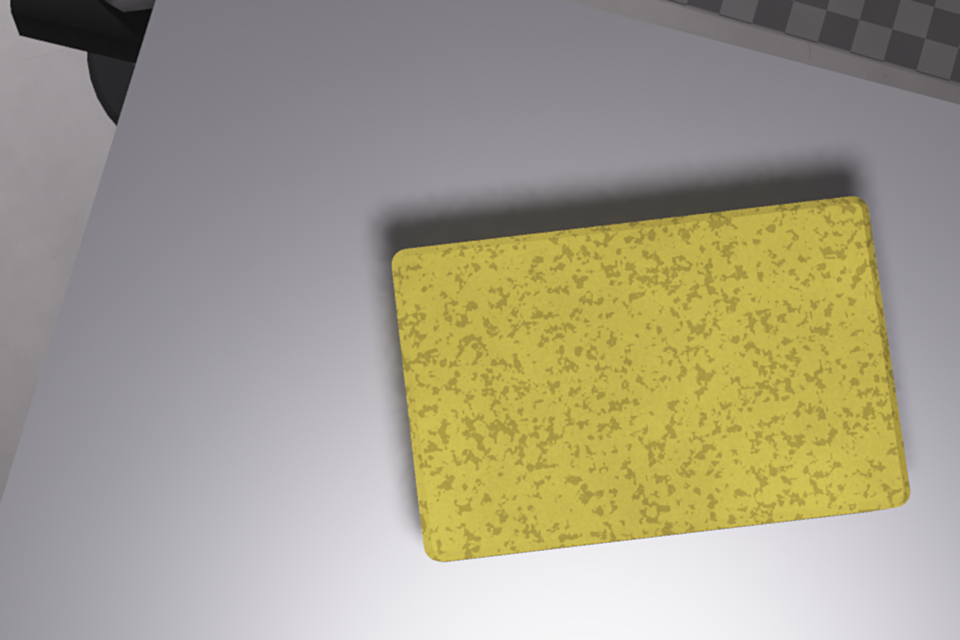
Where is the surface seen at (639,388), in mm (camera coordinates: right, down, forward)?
(36, 15, 419)

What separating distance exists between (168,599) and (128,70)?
1.812 feet

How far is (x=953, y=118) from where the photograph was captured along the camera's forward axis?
0.461 metres

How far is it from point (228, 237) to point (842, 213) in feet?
0.487

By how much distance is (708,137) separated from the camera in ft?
1.514

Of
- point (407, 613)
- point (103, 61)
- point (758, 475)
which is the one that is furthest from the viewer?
point (103, 61)

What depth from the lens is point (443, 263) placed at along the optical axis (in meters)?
0.423

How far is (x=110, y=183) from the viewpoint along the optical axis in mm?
462

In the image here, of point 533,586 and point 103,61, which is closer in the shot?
point 533,586

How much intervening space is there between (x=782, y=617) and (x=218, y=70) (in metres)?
0.192

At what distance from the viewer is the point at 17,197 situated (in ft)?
3.221

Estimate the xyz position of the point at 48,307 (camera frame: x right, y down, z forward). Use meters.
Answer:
(-0.225, -0.007, 0.974)

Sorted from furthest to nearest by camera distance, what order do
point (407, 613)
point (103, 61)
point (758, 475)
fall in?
1. point (103, 61)
2. point (407, 613)
3. point (758, 475)

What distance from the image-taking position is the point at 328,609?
0.447m

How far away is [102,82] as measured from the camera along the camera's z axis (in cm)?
95.3

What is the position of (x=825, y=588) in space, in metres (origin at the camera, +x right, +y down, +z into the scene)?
(0.082, 0.064, 0.446)

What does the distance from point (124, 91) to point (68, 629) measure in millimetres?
546

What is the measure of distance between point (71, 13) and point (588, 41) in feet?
1.292

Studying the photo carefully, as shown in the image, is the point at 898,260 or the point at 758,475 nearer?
the point at 758,475

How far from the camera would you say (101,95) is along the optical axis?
95.4cm

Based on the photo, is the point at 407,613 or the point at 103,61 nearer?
the point at 407,613

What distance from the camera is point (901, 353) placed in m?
0.454
